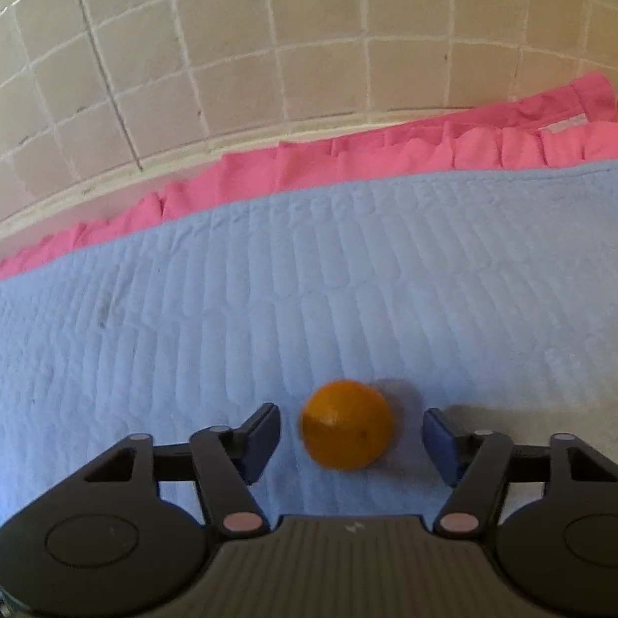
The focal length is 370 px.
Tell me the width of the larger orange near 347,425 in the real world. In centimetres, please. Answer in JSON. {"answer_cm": 4.2}
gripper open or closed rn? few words open, fingers apart
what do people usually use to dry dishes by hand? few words a dish towel
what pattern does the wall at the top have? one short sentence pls The wall has a grid of square tiles with lighter lines between them.
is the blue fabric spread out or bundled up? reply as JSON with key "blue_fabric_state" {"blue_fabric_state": "spread out"}
